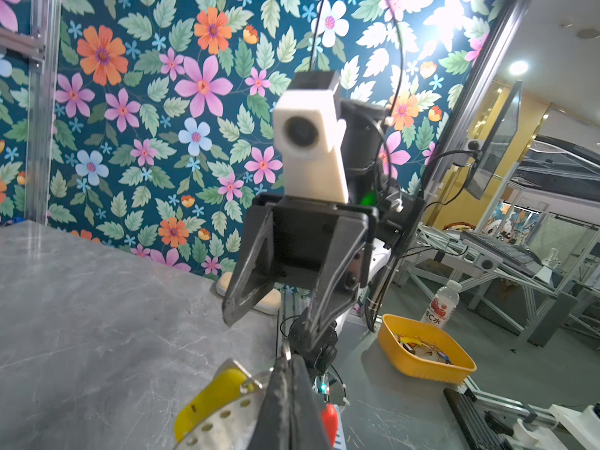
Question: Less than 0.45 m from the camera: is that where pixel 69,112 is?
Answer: no

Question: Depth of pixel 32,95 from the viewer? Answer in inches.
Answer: Its depth is about 23.2 in.

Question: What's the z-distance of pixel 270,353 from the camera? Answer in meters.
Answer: 0.546 m from the camera.

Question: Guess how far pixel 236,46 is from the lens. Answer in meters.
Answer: I'd say 0.602 m.

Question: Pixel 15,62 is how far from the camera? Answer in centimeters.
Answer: Maybe 54.0 cm.

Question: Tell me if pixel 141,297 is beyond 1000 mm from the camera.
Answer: no

